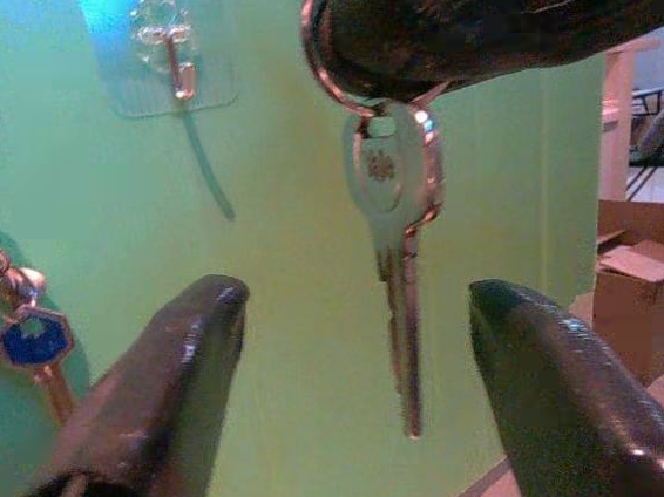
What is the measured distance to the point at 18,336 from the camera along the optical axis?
147mm

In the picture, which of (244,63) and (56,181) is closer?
(56,181)

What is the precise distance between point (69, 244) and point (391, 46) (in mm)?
155

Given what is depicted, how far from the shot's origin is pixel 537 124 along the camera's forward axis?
332 millimetres

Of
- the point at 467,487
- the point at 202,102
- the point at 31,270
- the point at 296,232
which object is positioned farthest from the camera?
the point at 467,487

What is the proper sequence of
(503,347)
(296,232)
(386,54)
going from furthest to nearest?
(296,232)
(503,347)
(386,54)

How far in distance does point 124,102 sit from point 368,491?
0.826 ft

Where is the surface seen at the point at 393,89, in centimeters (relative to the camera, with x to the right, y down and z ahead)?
(0.9, -2.3, 7.0)

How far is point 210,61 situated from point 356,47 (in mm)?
149

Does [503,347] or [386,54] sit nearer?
[386,54]

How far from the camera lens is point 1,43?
0.15 metres

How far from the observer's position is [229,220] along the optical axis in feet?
0.69

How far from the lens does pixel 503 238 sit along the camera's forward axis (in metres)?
0.33

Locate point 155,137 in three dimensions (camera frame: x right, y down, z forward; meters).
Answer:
(-0.070, -0.044, 0.188)

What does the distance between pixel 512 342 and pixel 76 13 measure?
178mm

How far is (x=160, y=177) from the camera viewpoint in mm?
191

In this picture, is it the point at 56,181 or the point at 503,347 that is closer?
the point at 503,347

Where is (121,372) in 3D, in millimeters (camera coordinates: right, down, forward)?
(-29, 17, 63)

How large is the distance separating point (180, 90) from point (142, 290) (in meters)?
0.08

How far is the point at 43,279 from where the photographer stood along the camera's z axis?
16.2 cm

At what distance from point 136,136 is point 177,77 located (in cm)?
2.9

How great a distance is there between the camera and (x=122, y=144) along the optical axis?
0.18 meters

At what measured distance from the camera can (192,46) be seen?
19.1 centimetres
